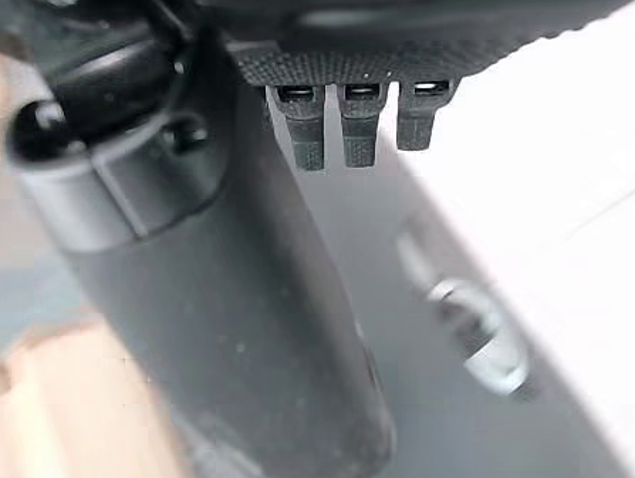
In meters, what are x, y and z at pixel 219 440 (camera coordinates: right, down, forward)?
(-0.020, 0.041, 0.089)

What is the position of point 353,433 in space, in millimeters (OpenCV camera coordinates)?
(8, 45, 103)

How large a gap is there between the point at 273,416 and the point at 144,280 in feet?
0.138

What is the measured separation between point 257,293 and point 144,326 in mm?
18

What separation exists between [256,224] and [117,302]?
2.4cm

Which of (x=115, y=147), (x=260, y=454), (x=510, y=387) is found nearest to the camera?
(x=115, y=147)

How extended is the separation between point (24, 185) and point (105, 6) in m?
0.025

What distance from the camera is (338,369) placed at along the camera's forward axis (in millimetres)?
92

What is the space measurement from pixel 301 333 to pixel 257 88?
0.177 feet

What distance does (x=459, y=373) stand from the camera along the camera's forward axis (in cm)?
47.1

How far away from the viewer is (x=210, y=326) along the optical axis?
0.068 meters

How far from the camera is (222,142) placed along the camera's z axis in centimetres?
5.7

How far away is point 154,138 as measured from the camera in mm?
51

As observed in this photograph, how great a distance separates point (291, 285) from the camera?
75mm

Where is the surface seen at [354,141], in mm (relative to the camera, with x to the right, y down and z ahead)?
(14, -39, 166)

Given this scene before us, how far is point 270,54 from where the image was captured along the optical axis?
0.064 m

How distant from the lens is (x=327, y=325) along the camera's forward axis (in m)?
0.088

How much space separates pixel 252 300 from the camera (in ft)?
0.228

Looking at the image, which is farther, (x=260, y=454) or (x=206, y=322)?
(x=260, y=454)

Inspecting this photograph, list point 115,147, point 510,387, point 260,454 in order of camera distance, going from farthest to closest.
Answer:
point 510,387, point 260,454, point 115,147

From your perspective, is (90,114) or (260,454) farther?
(260,454)

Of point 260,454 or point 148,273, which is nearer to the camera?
point 148,273
